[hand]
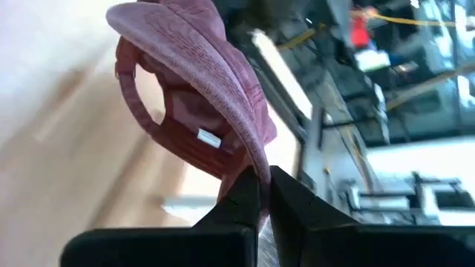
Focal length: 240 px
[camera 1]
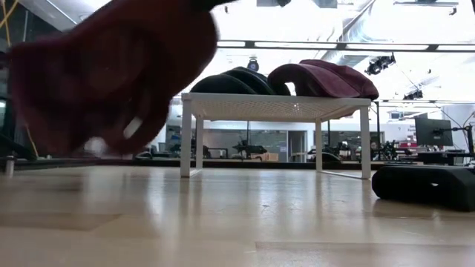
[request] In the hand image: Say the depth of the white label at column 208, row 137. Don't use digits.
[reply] Fourteen centimetres.
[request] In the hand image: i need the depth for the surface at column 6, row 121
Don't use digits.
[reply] Twenty-one centimetres.
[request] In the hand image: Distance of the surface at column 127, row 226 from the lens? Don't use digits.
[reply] Twenty-seven centimetres.
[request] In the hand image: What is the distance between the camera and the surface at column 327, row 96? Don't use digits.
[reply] Three hundred sixty-two centimetres.
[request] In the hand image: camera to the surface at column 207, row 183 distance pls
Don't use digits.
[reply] Thirty-eight centimetres.
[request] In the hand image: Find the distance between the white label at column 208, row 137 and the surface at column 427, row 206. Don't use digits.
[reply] Three hundred ninety centimetres.
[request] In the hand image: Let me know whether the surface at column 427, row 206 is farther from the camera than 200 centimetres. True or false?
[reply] True.
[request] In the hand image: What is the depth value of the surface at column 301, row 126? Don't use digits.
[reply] Seventy centimetres.
